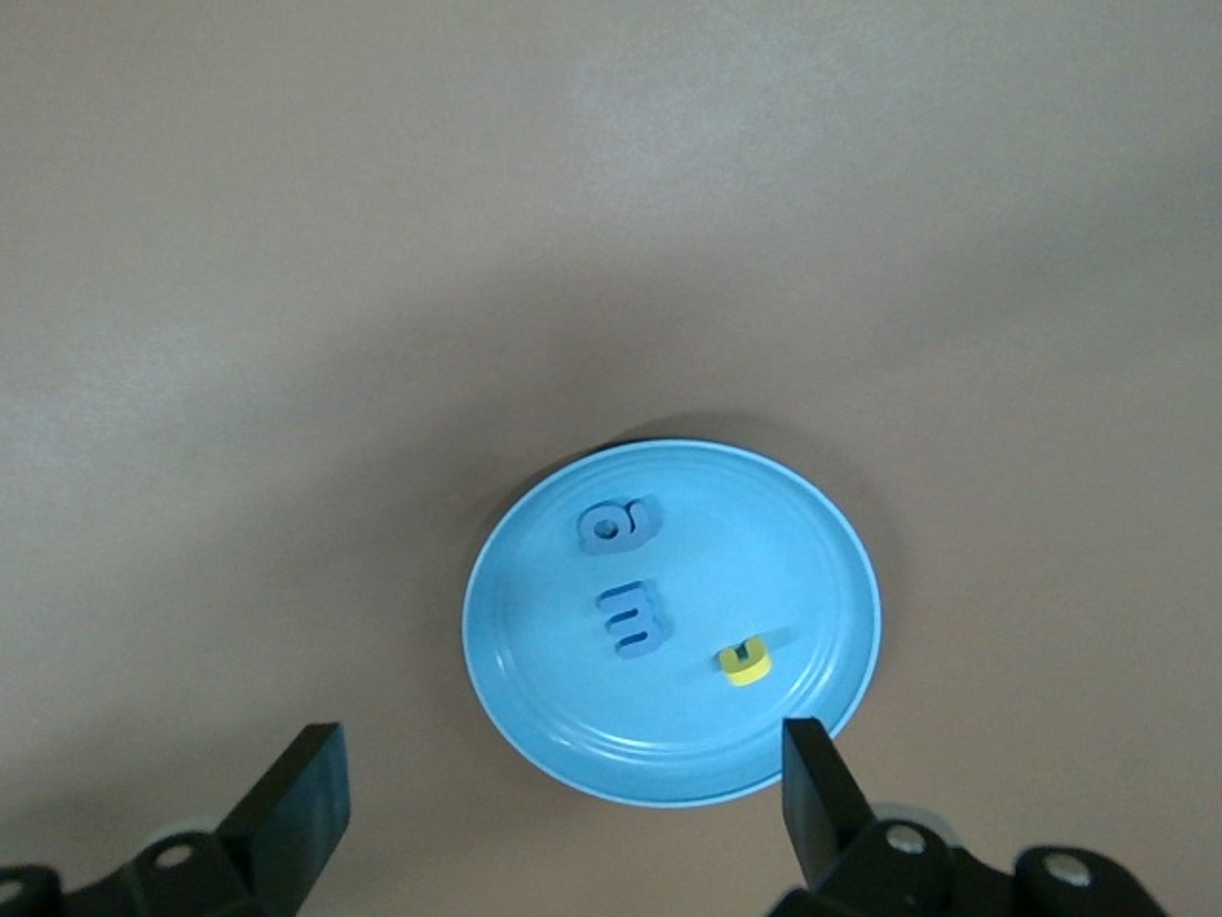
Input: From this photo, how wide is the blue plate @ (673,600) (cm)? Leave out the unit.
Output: 19.6
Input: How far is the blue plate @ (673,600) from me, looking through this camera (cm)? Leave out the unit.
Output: 36.8
